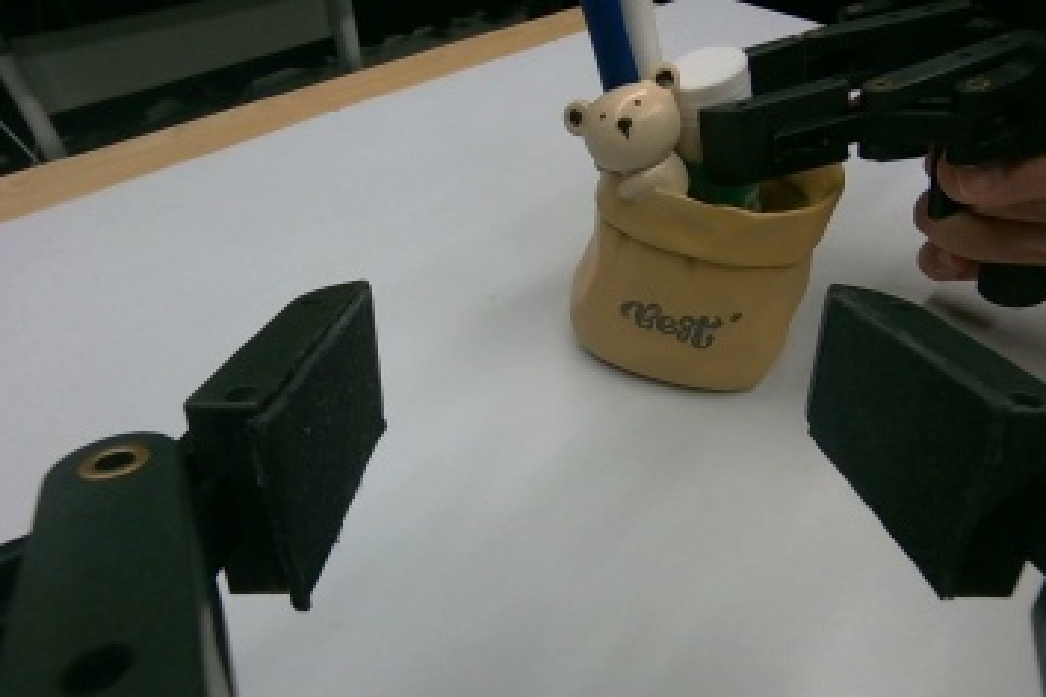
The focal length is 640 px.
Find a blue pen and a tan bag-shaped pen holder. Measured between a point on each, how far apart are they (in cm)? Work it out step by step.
Blue pen: at (613, 51), depth ≈ 19.5 cm
Tan bag-shaped pen holder: at (695, 270), depth ≈ 20.0 cm
Gap in the image plane ≈ 7.1 cm
Depth gap = 20.0 − 19.5 = 0.5 cm
Total distance = √(gap in the image plane² + depth gap²) = √(7.1² + 0.5²) = 7.1 cm
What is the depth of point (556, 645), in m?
0.171
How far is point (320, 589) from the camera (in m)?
0.181
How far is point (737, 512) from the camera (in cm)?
20.1
